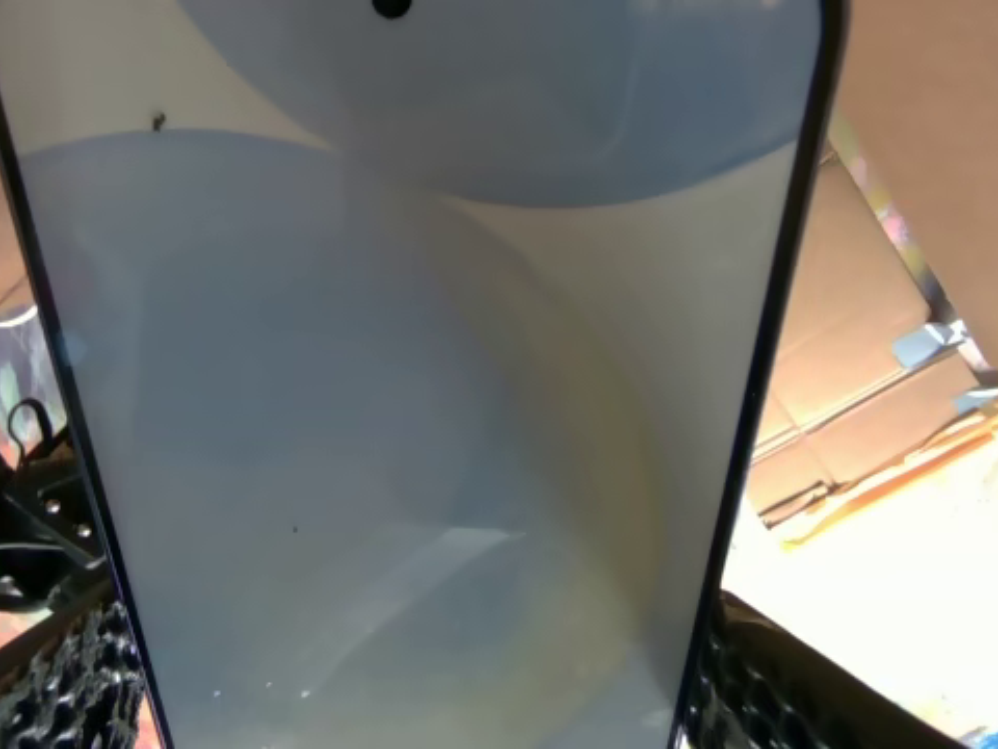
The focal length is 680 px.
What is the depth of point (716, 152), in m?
0.06
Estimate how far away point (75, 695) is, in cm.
7.4
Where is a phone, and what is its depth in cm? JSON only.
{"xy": [410, 219], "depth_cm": 6.5}
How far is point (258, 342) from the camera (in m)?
0.07
